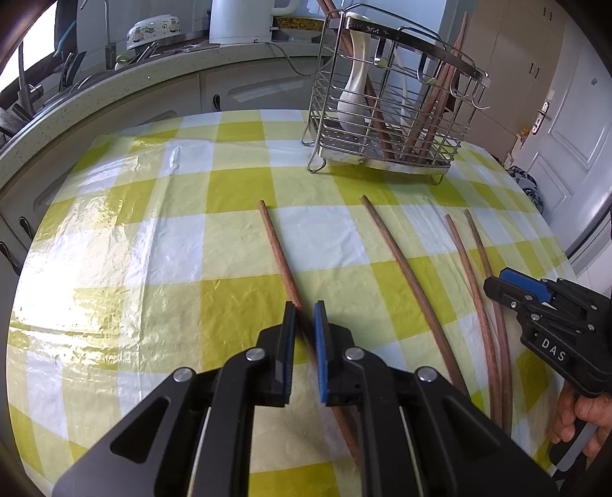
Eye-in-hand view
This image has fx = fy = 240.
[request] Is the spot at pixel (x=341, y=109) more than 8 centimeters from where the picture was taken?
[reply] yes
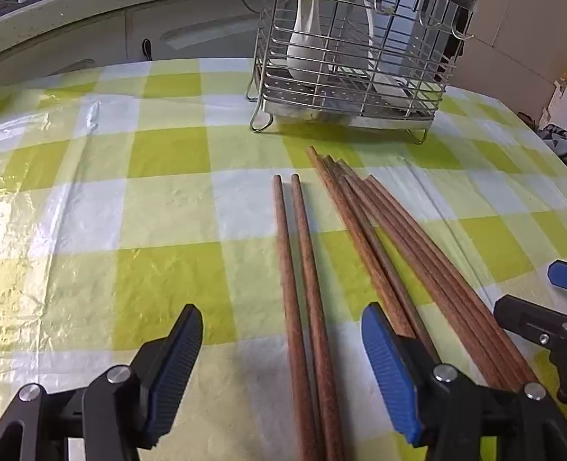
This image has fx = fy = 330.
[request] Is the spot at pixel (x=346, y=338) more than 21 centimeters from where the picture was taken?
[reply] no
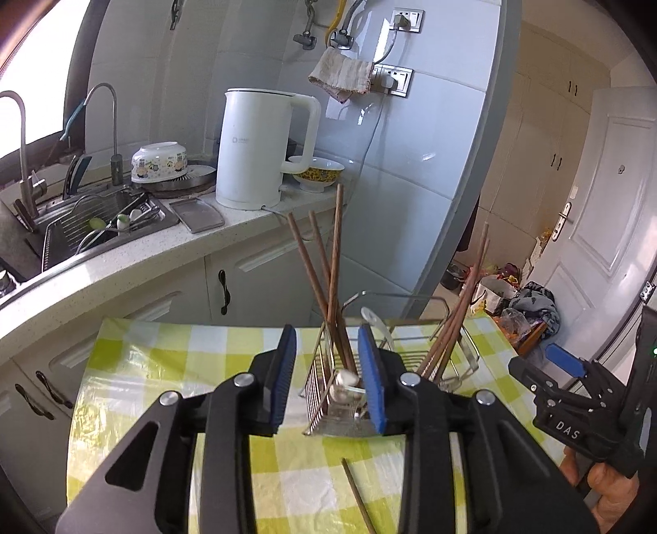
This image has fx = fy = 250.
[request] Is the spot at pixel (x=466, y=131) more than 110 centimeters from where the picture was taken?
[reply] no
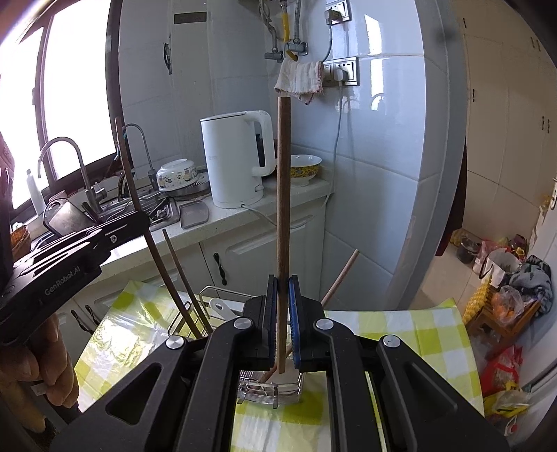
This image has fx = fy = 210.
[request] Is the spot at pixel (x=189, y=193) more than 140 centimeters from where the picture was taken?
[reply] no
